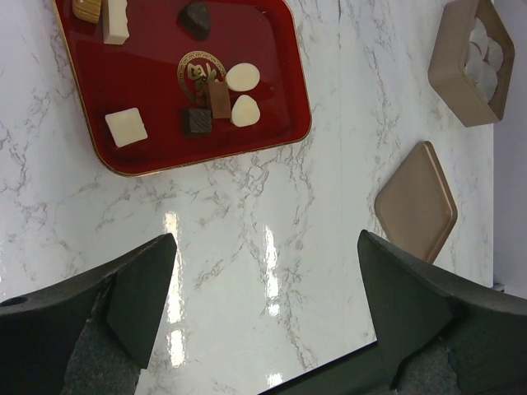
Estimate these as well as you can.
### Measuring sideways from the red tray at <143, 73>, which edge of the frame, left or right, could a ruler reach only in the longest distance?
Right.

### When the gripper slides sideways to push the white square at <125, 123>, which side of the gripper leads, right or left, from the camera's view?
Left.

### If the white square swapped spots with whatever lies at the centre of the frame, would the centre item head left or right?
Left.

